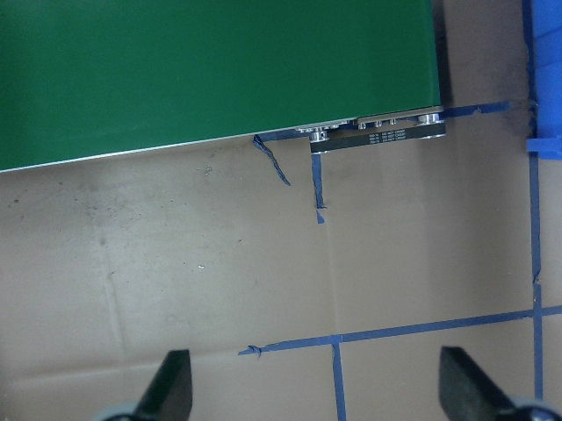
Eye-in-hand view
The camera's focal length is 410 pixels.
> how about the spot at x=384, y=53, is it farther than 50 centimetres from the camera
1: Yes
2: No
2: No
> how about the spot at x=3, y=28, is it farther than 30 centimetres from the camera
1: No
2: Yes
2: Yes
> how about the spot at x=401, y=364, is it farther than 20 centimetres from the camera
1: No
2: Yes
2: Yes
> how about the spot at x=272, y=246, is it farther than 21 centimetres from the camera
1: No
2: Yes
2: Yes
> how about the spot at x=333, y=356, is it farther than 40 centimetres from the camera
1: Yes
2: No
1: Yes
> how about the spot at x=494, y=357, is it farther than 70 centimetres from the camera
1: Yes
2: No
2: No
